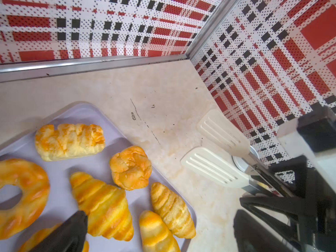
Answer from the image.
The separation between the fingertips and the lilac tray at <63, 167> measures 26 centimetres.
